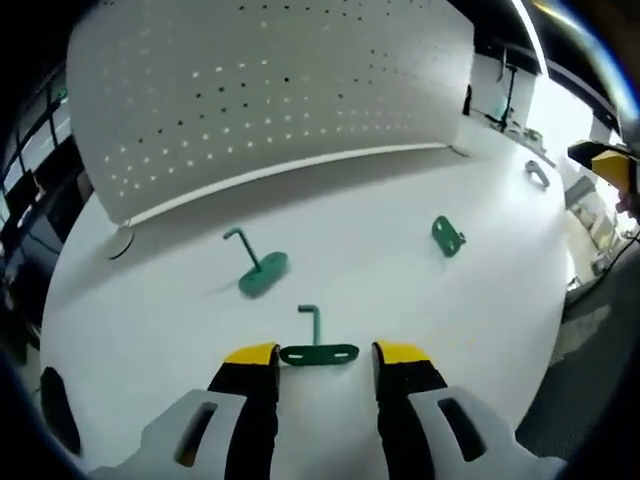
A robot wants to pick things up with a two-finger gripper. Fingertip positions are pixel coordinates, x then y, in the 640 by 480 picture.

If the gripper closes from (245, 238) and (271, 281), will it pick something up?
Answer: Yes

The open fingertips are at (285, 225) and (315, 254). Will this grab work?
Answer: No

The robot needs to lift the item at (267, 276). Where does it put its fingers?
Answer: [[235, 287], [275, 241]]

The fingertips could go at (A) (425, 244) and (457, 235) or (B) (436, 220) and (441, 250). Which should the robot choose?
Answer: A

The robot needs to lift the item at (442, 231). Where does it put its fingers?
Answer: [[423, 212], [466, 274]]

